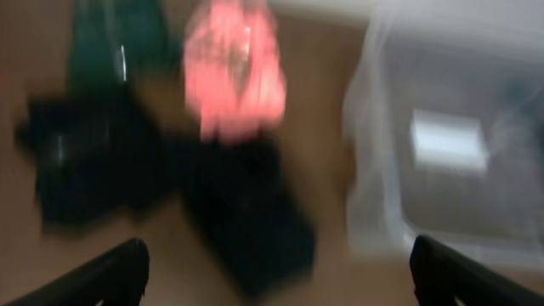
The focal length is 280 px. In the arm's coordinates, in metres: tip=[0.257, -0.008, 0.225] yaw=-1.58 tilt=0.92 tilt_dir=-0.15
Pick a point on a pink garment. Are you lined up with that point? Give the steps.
Pink garment: pixel (235, 81)
Spot straight below the gripper: (233, 275)
Gap right in the picture: about -0.016 m
Gap up in the picture: about 0.228 m
Picture right, in the arm's axes = (cos(yaw), sin(yaw)) = (cos(-1.58), sin(-1.58)) = (-0.009, -1.000)
Picture up, in the arm's axes = (-sin(yaw), cos(yaw)) = (1.000, -0.009)
Move = gap right * picture right + gap up * picture up = -0.016 * (-0.009, -1.000) + 0.228 * (1.000, -0.009) = (0.228, 0.014) m
Goal = tip + move = (0.257, -0.008) + (0.228, 0.014) = (0.485, 0.006) m
Distance to move = sqrt(0.228^2 + 0.014^2) = 0.228 m
Lined up (within 0.02 m)? 0.228 >= 0.02, so no
